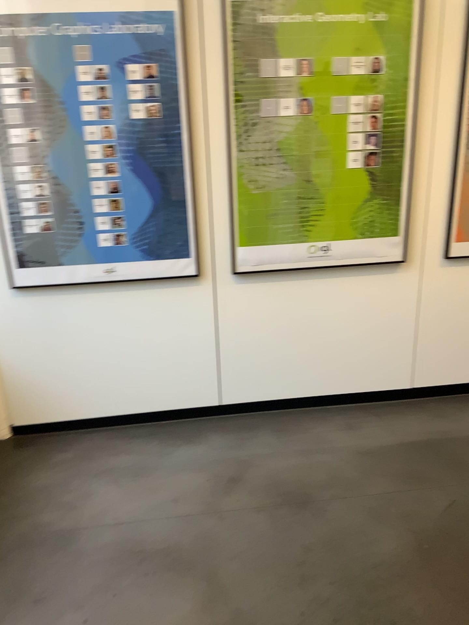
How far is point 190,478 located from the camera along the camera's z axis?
2443mm

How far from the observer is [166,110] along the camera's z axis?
7.88 ft

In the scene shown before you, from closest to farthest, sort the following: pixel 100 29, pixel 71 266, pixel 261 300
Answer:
pixel 100 29 < pixel 71 266 < pixel 261 300

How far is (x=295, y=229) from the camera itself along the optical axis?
8.71 feet

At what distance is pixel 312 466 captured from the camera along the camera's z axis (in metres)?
2.50

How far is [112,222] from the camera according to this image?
2.54 m

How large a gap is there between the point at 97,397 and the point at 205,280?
88cm

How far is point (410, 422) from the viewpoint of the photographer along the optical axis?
111 inches

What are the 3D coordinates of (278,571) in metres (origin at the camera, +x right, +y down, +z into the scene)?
(0.16, 0.97, 1.90)

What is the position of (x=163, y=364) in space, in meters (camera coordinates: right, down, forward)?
(-0.38, 0.32, 2.84)

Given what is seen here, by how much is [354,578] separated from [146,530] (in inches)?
32.8

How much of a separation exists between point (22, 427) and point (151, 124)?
1.75m

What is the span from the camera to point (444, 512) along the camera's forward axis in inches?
85.4

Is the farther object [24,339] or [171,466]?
[24,339]

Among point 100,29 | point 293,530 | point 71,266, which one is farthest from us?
point 71,266

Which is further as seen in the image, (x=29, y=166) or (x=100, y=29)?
(x=29, y=166)

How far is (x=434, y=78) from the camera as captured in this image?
2.51 metres

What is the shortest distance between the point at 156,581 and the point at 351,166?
202 centimetres

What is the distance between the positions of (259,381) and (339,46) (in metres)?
1.74

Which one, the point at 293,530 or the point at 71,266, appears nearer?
the point at 293,530

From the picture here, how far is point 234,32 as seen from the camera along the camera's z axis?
92.1 inches

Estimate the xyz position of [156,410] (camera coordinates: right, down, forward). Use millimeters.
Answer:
(-434, 588, 2930)

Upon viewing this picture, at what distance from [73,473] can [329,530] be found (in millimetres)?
1235
